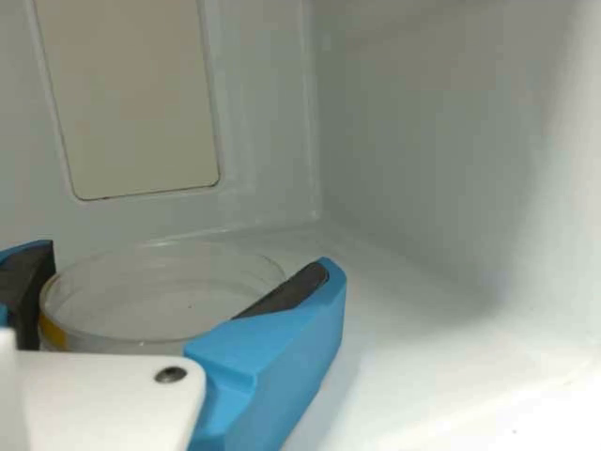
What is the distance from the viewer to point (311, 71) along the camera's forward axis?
0.947ft
